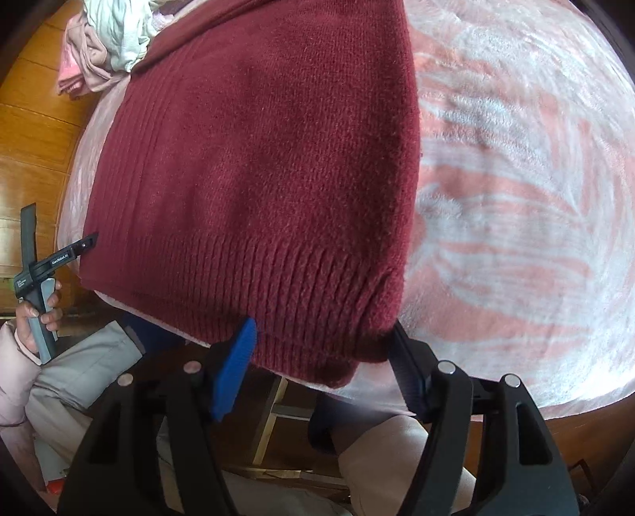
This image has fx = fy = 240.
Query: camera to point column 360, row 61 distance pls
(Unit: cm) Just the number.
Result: 10.9
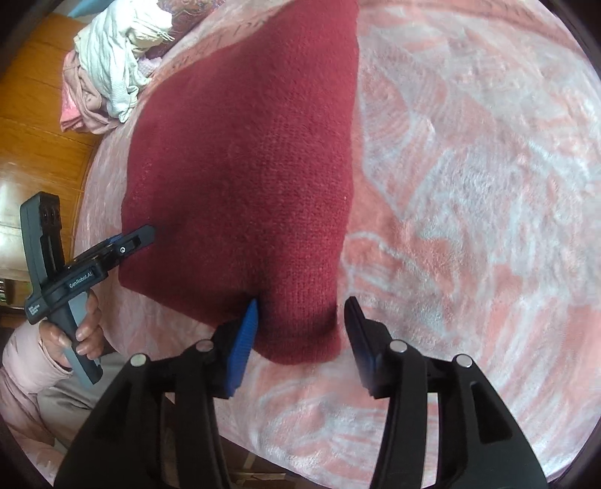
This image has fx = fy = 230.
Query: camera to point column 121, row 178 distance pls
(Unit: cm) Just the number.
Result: 35.0
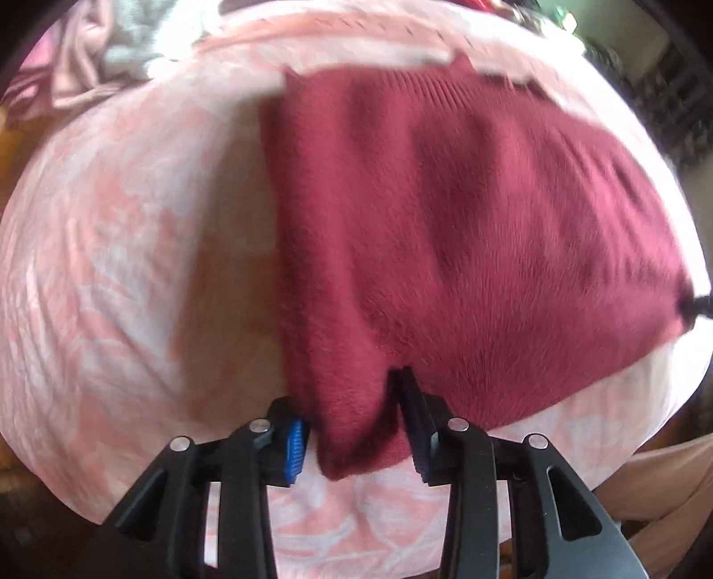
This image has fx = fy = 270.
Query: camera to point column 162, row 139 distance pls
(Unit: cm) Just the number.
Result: 16.2
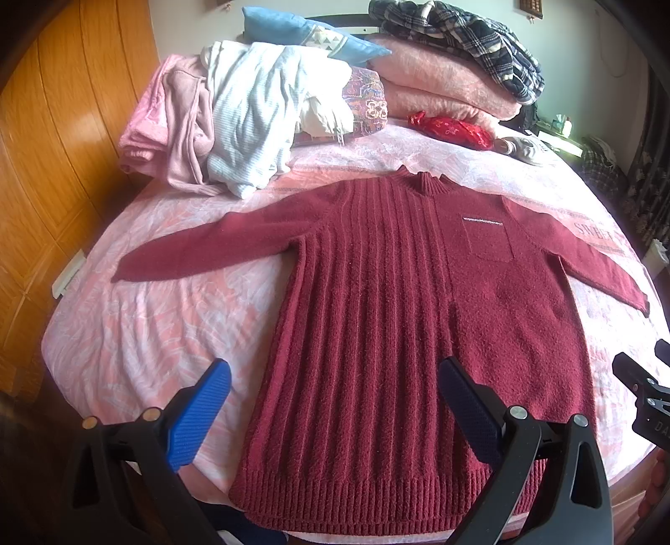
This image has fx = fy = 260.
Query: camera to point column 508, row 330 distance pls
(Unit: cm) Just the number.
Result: 27.9
